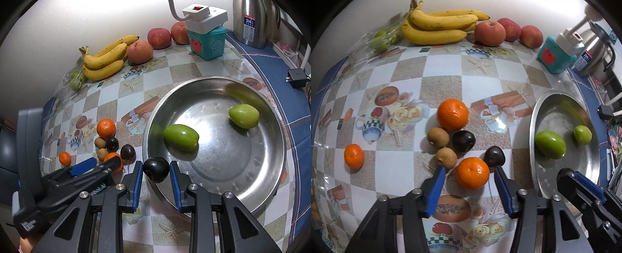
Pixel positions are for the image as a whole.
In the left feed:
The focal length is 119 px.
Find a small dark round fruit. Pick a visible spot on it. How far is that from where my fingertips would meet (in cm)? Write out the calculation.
Where the fingertips would meet: at (155, 166), depth ≈ 12.9 cm
Small dark round fruit: at (156, 170), depth ≈ 11.7 cm
Forward = object depth - fingertip depth = 11.7 - 12.9 = -1.2 cm
Right of the fingertips ≈ 0.1 cm
Down from the fingertips ≈ 0.0 cm
Distance = sqrt(forward^2 + right^2 + down^2) = sqrt((-1.2)^2 + 0.1^2 + 0.0^2) = 1.2 cm
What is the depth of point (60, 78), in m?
0.423
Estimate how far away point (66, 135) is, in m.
0.307
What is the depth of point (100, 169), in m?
0.127
